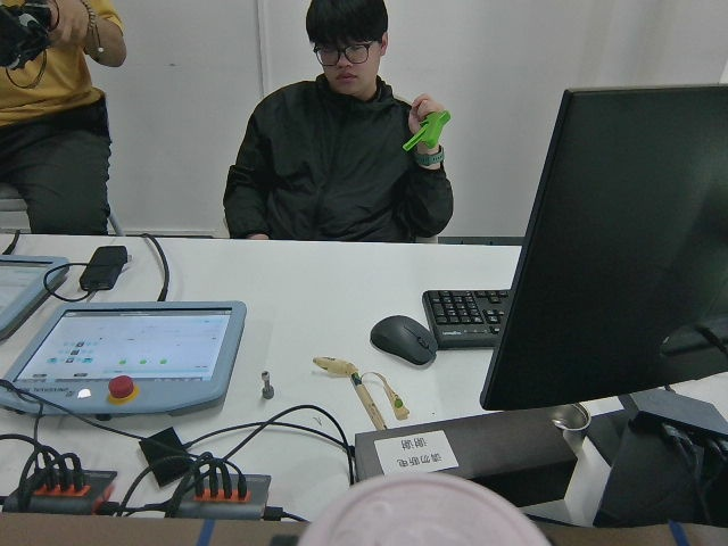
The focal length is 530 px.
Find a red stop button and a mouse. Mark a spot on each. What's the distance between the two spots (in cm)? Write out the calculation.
Red stop button: pixel (118, 388), depth ≈ 65.3 cm
Mouse: pixel (402, 338), depth ≈ 78.4 cm
Offset across the image ≈ 36.4 cm
Depth offset = 78.4 - 65.3 = 13.1 cm
Total distance = sqrt(offset across the image^2 + depth offset^2) = sqrt(36.4^2 + 13.1^2) = 38.7 cm
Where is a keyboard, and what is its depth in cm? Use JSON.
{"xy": [472, 313], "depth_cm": 85.5}
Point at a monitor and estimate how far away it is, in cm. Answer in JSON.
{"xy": [637, 226], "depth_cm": 41.6}
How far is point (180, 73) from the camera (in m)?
2.07
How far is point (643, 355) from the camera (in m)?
0.52
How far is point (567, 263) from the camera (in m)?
0.42
